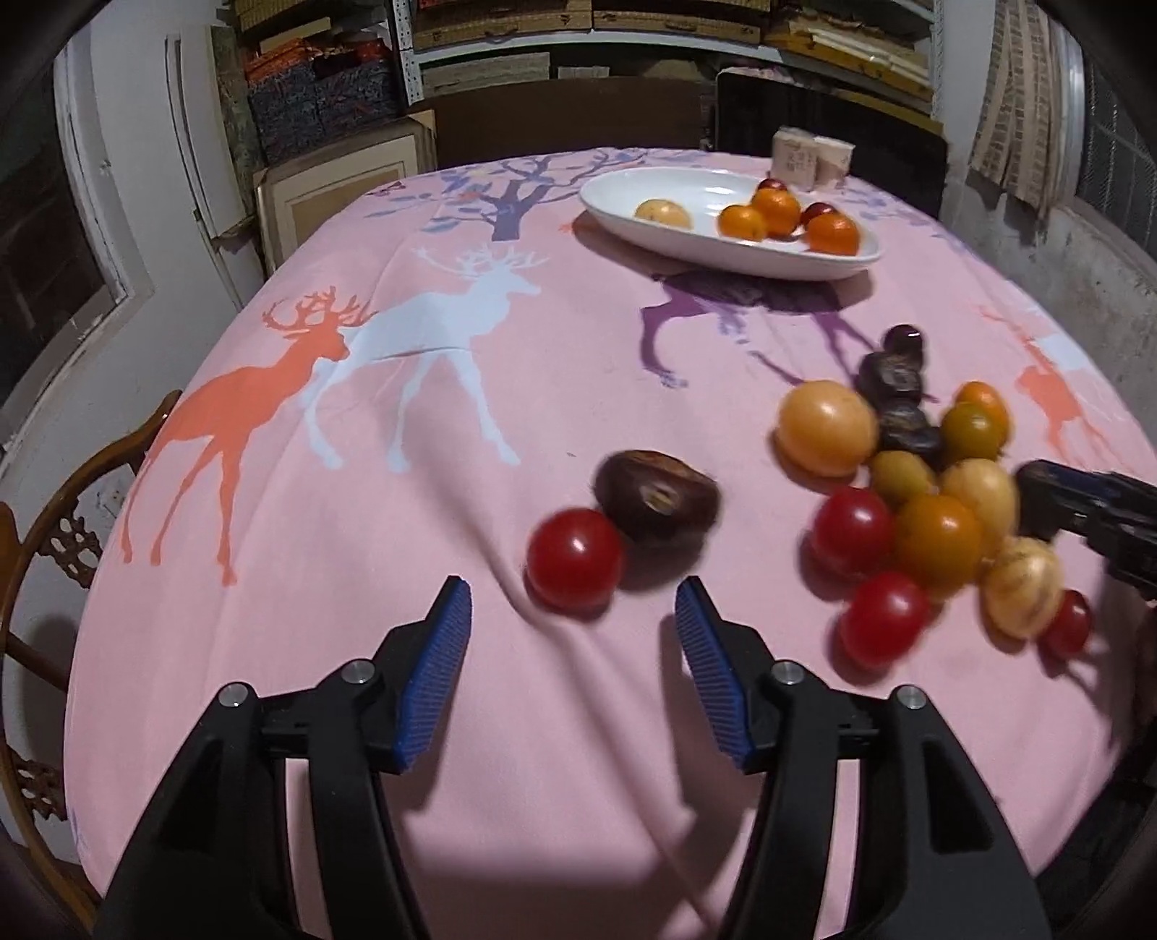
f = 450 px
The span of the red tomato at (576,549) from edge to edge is 2.7 centimetres.
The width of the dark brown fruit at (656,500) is 3.8 centimetres.
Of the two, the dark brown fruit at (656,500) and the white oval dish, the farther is the white oval dish.
